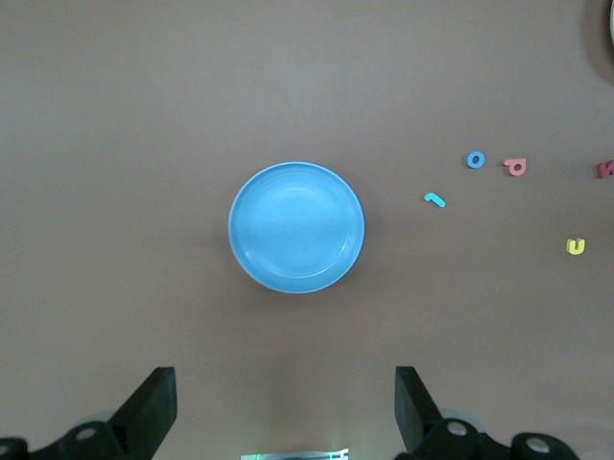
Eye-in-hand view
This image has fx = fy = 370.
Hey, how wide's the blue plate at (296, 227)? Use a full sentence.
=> Side to side, the width of the blue plate at (296, 227) is about 19.9 cm.
